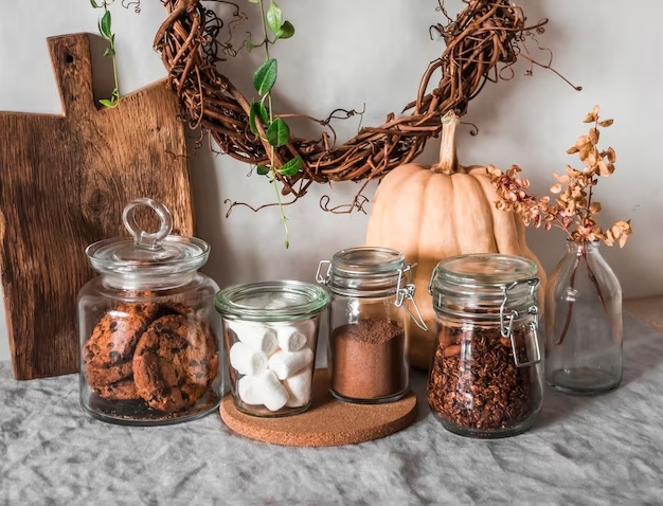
- point <132, 387> distance from lens (centimetres): 108
- the orange pumpkin distance from lens (centimetres): 117
- the round cork coaster distance from lens (centimetres): 108
- the chocolate chip cookie at <174, 363> distance from lens (centimetres): 108
